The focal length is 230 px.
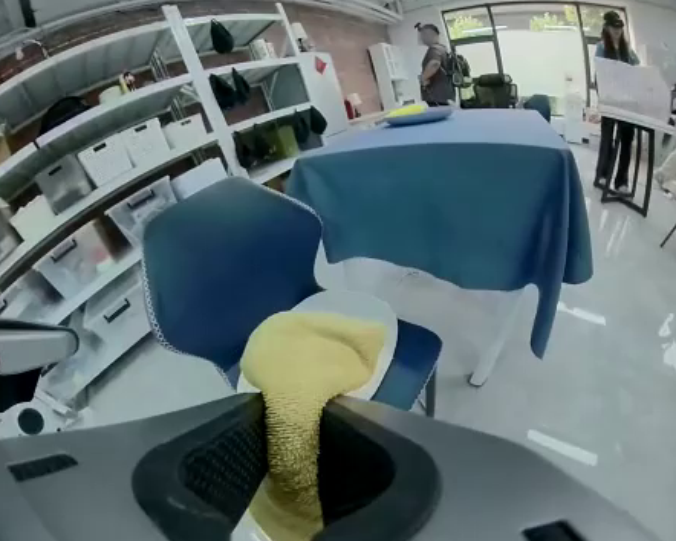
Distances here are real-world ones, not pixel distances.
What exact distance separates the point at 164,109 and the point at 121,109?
60.2 centimetres

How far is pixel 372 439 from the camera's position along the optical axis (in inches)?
2.60

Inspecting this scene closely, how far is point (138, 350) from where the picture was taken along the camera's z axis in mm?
1165

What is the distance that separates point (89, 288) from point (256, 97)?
7.384ft

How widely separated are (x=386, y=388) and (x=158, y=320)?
0.44 meters

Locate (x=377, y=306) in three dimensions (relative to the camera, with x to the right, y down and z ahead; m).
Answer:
(0.095, 0.086, 0.561)

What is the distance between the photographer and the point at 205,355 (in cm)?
43.8

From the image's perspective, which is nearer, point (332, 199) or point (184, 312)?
point (184, 312)

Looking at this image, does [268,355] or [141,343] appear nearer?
[268,355]

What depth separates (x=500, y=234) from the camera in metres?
0.41

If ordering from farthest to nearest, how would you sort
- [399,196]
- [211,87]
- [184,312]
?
[211,87] → [399,196] → [184,312]

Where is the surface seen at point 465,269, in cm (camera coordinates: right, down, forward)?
(29.1, -0.3, 51.1)

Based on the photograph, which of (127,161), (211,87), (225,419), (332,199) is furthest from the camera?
(211,87)

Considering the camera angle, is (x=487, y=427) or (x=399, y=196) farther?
(x=487, y=427)

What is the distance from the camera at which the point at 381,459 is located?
0.06 meters

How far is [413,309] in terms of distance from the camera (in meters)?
1.09

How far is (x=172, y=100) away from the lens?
46.84 inches

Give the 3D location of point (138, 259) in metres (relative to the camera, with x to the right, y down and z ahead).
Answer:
(-1.163, -0.080, 1.047)

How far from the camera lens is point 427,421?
7.4cm

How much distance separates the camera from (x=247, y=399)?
0.08m

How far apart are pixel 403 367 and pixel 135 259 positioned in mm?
1460

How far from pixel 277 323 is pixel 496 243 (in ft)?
1.54

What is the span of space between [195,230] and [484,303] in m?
1.18
